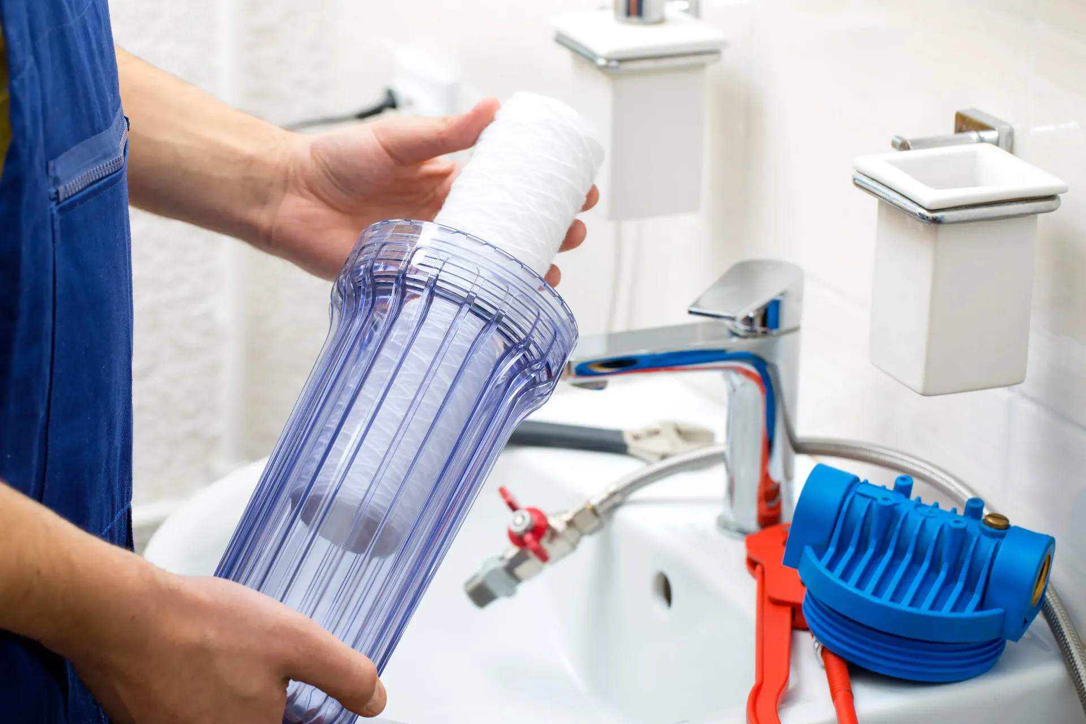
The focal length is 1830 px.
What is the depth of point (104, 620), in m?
0.703
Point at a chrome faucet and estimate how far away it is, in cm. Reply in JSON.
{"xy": [746, 370], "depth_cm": 96.4}
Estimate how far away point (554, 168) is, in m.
0.832
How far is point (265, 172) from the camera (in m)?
1.027
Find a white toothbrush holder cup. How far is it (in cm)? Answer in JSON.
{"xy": [953, 265], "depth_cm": 82.7}
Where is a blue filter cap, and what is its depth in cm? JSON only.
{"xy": [912, 577], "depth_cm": 84.6}
